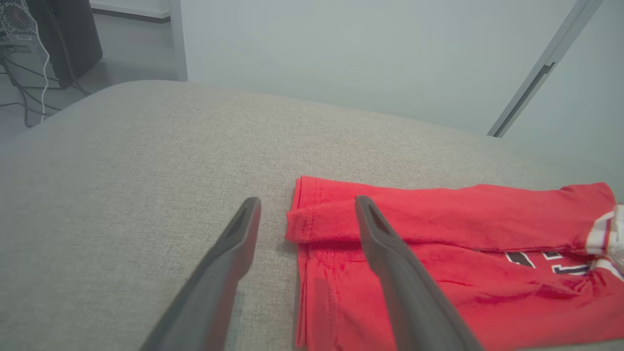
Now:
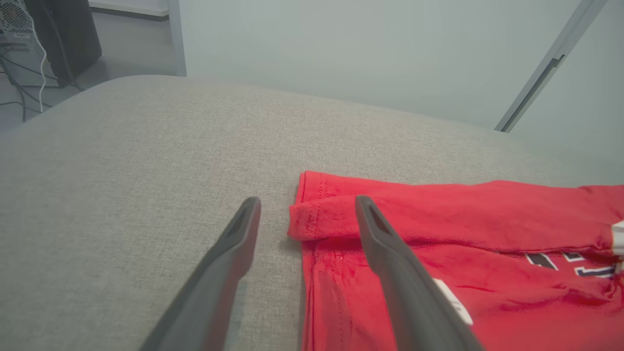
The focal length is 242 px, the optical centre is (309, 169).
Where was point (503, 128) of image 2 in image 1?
[495, 134]
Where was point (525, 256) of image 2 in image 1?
[505, 255]
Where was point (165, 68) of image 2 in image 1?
[165, 70]
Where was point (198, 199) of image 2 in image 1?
[202, 200]
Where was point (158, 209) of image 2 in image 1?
[165, 209]
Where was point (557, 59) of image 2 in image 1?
[549, 66]
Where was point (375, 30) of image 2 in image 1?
[371, 37]
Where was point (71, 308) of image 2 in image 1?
[89, 298]
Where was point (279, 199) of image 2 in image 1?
[277, 200]
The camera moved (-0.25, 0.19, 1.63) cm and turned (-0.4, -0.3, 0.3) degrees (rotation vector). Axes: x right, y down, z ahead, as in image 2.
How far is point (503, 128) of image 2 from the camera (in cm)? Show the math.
In image 1: (495, 134)
Lens distortion: small
Without the rotation = (495, 134) rotated by (0.4, 0.3, -0.3) degrees = (497, 131)
Parallax in x = 497 - 503 = -6 px, too small to triangulate
Depth ≈ 72.8 cm
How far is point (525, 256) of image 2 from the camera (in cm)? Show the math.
In image 1: (505, 255)
Lens distortion: too large to triangulate
Depth ≈ 18.1 cm
